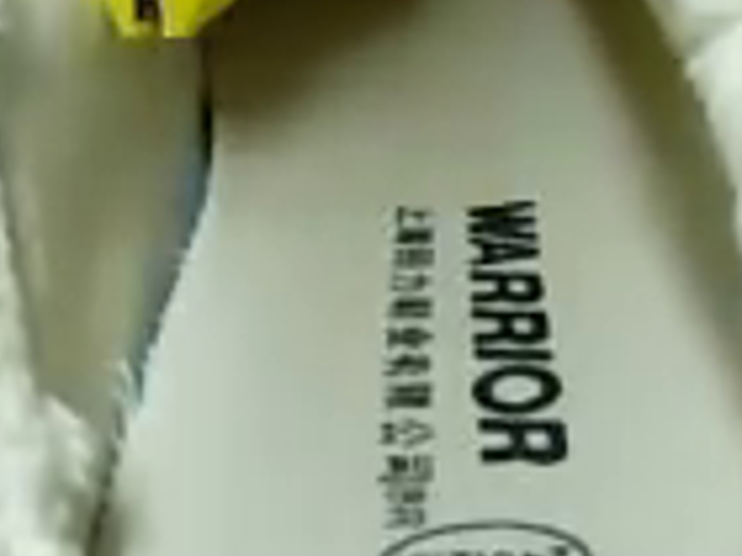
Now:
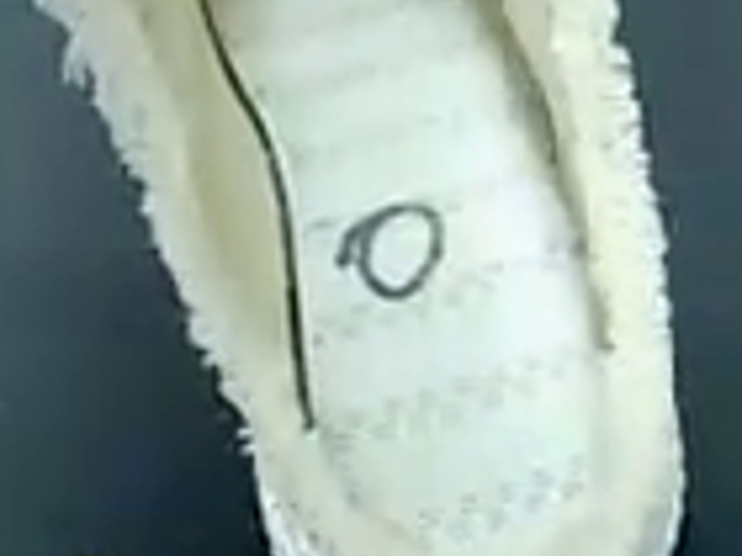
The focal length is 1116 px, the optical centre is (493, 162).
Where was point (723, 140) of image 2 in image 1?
out of view
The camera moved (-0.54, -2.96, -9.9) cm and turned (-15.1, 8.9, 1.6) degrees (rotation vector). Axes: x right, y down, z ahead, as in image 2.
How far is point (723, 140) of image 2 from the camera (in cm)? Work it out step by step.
Same point in image 1: out of view, so can't triangulate
Depth ~ 26.5 cm
